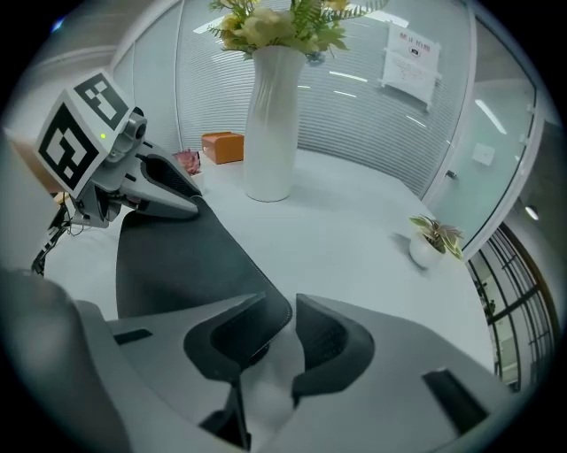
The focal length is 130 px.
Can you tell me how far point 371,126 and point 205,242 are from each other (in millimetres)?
998

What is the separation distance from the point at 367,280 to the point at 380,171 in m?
0.937

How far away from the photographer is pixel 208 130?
2.977 feet

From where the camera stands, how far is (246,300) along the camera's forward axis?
0.092 meters

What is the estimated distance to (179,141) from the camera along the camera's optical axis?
103.0 cm

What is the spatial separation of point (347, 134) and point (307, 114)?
0.904 ft

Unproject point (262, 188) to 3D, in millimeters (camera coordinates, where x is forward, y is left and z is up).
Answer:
(222, 32, 67)

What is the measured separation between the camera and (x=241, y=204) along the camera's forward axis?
0.227m

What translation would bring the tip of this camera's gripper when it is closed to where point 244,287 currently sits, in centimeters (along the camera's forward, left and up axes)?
(1.9, 3.1, -0.8)

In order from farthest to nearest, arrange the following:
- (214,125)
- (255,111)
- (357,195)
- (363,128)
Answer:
(214,125)
(363,128)
(357,195)
(255,111)

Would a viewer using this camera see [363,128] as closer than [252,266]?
No

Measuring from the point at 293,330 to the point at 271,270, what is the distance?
6.4 centimetres

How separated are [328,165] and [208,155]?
0.465 meters

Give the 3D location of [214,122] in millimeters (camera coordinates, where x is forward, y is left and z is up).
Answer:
(853, 542, 862)

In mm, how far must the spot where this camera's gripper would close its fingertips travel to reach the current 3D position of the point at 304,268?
53

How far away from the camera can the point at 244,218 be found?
199mm

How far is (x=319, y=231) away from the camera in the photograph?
19.6 cm

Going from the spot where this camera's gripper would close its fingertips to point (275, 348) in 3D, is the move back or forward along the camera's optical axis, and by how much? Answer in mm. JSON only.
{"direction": "back", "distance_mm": 20}

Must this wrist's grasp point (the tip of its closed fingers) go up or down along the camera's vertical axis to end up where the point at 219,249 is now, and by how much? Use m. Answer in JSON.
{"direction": "up", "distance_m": 0.027}

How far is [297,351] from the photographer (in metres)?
0.086

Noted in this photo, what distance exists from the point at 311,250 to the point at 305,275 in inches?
1.46

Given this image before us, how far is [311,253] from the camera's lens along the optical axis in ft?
0.537

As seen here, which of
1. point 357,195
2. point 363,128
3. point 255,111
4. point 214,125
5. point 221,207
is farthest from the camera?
point 214,125

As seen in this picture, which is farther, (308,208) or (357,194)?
(357,194)

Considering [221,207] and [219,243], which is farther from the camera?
[221,207]

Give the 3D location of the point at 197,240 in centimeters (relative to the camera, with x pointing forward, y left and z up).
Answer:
(14.5, 10.2, -1.5)

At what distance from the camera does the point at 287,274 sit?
139 mm
